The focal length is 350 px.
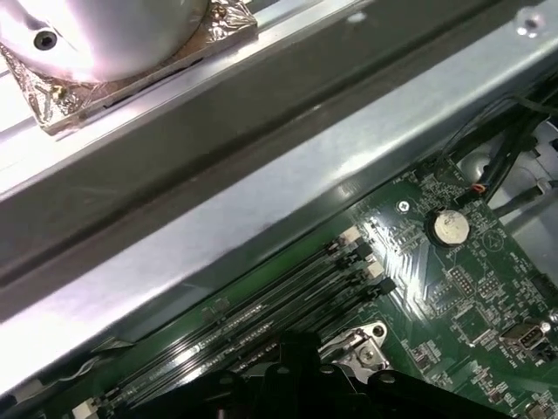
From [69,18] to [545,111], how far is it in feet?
0.912

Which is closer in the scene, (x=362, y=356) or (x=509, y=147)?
(x=362, y=356)

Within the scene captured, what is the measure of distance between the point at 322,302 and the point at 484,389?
0.096m

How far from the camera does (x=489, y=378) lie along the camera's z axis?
0.181 meters

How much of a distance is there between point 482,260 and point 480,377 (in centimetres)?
6.2

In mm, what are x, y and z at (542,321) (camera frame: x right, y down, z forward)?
(137, 56, 177)

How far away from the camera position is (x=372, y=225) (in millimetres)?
197

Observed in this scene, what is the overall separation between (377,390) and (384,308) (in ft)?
0.286

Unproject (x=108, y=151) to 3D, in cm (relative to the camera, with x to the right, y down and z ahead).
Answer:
(-11.1, -4.1, 22.3)

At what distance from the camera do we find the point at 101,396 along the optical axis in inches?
6.37

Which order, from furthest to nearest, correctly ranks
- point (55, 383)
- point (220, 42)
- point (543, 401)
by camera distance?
point (220, 42)
point (543, 401)
point (55, 383)

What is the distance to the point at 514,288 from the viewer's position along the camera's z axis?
19.2cm

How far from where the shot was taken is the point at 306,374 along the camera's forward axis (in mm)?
113

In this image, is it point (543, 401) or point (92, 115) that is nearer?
point (543, 401)

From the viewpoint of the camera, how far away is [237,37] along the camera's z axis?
243 millimetres

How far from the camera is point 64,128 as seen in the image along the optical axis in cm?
22.6

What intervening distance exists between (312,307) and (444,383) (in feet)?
0.261

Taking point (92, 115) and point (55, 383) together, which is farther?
point (92, 115)

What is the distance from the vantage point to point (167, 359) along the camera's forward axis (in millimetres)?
176

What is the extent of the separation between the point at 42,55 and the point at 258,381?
0.741 ft

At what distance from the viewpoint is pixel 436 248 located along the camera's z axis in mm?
195

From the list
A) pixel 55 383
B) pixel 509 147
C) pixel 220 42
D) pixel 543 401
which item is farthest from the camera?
pixel 220 42

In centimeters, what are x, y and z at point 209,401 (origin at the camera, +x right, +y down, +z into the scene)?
(-2.0, 5.5, 10.1)
